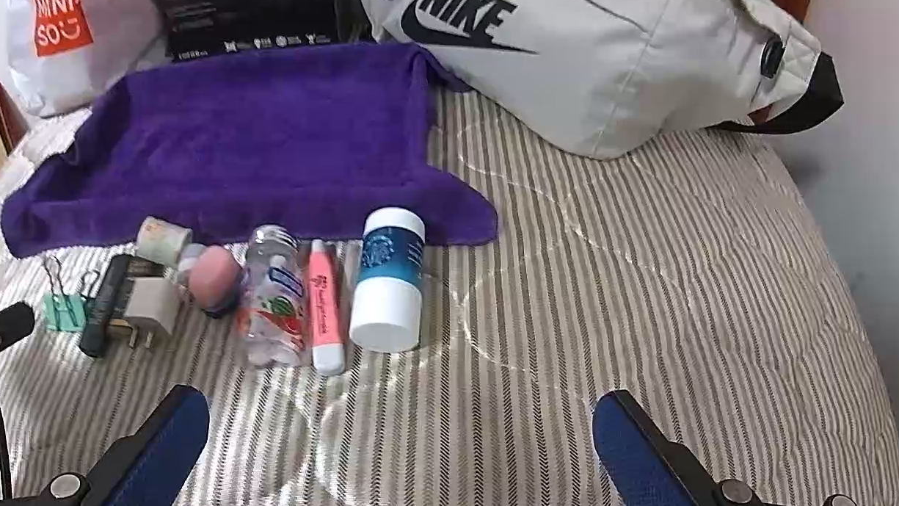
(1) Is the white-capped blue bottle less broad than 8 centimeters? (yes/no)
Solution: yes
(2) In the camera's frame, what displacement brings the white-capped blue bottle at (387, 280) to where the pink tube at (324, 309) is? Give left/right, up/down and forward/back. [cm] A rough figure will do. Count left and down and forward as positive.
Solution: 4, 2, 2
